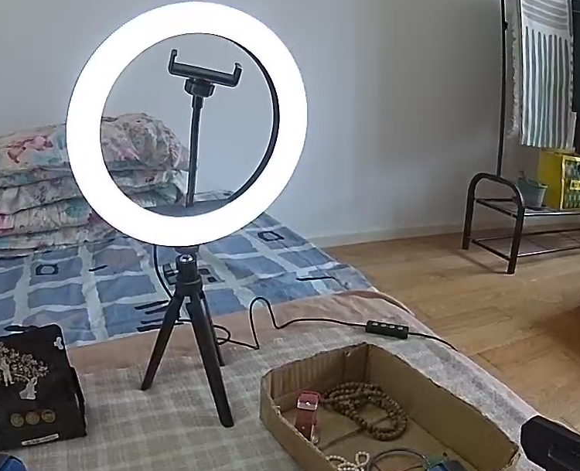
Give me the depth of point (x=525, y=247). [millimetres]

2242

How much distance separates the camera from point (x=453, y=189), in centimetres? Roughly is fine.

236

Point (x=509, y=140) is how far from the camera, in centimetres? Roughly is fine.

196

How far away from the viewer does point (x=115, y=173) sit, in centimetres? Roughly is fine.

122

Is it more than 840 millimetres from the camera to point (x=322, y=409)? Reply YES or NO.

NO

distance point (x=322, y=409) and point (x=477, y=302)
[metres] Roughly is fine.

1.28

